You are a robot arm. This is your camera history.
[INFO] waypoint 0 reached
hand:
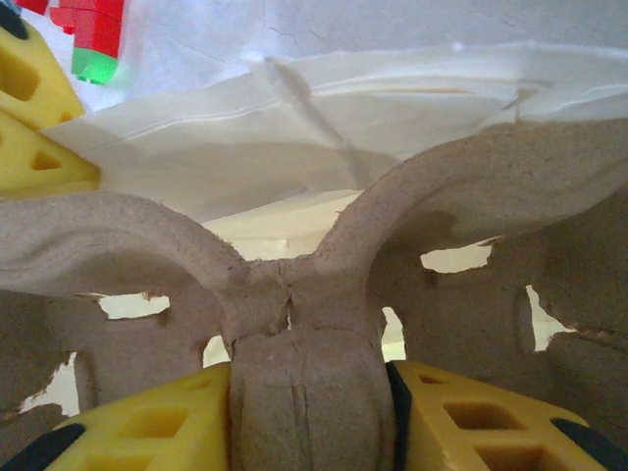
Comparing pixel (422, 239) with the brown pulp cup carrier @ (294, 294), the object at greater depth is pixel (422, 239).
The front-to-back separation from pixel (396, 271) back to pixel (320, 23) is 225 millimetres.
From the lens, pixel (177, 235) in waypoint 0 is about 74 millimetres away.
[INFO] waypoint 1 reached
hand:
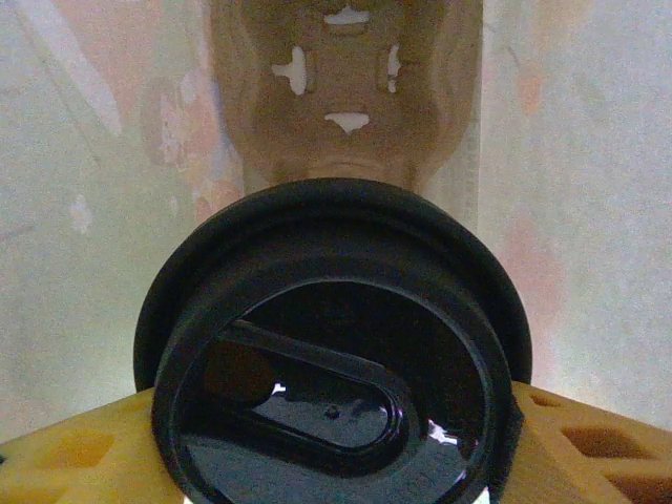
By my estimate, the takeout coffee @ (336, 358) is 78 millimetres from the camera.
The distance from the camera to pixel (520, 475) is 77 millimetres.
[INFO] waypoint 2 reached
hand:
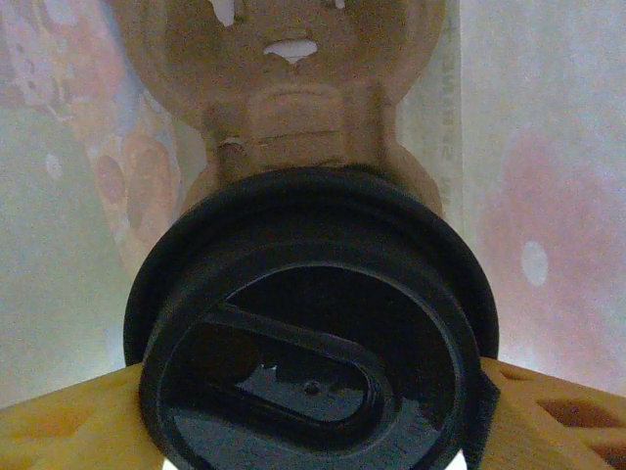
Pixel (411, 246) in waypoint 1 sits 85 millimetres from the camera.
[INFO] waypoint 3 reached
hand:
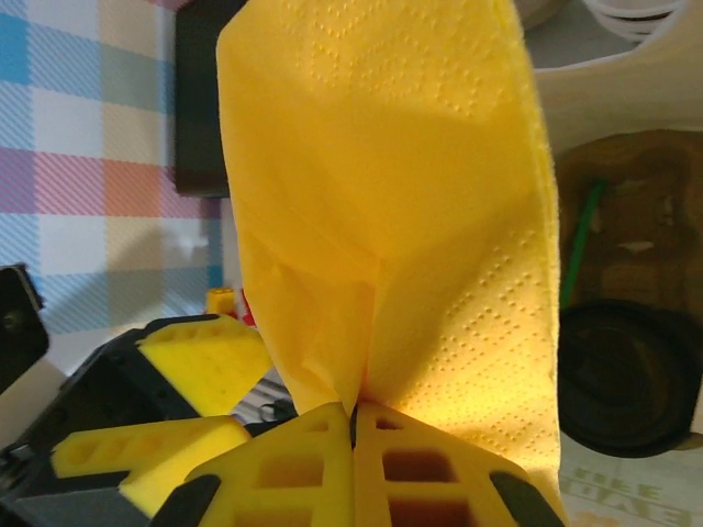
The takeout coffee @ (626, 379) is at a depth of 233 millimetres.
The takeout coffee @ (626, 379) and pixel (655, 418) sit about 22 millimetres from each other.
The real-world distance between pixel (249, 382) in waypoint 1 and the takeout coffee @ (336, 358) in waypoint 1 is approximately 18 millimetres.
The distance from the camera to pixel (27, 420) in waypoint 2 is 66 millimetres.
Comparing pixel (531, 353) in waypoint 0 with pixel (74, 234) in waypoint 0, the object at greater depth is pixel (531, 353) in waypoint 0.
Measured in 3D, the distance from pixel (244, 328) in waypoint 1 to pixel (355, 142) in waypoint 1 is 193 millimetres.
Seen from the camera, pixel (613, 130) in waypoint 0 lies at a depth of 69 millimetres.
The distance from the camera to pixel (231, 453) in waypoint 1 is 81 millimetres.
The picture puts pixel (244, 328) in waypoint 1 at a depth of 76 millimetres.
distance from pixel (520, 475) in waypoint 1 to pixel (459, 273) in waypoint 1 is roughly 41 millimetres
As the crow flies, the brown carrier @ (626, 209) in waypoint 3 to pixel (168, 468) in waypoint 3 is 348 millimetres.
